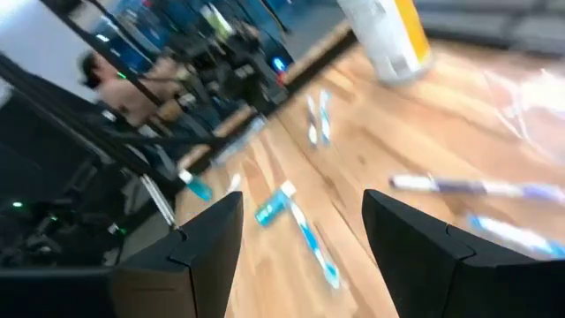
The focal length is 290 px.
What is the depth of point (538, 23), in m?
1.485
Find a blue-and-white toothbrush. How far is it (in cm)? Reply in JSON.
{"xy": [330, 269], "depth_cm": 38.6}
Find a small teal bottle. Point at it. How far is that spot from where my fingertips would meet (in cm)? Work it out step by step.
Where the fingertips would meet: at (308, 206), depth ≈ 10.9 cm
Small teal bottle: at (277, 203), depth ≈ 53.4 cm
Forward = object depth − fingertip depth = 53.4 − 10.9 = 42.5 cm
Right of the fingertips ≈ -1.7 cm
Down from the fingertips ≈ 6.7 cm
Distance = √(forward² + right² + down²) = √(42.5² + (-1.7)² + 6.7²) = 43.1 cm
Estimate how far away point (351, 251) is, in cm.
38.6
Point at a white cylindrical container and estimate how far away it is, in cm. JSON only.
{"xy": [387, 29], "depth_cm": 48.1}
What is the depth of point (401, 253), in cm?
8.3
